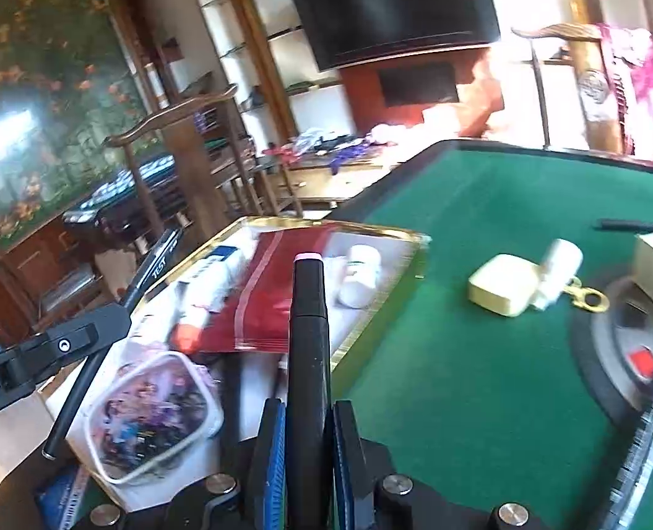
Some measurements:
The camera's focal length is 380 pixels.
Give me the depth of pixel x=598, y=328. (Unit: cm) 23.5 cm.
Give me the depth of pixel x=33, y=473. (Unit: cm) 23.7 cm.
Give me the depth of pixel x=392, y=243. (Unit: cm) 35.7 cm.
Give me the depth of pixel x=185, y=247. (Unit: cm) 135.4 cm.
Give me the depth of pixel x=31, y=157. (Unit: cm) 214.2 cm.
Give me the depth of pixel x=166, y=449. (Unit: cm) 19.9 cm.
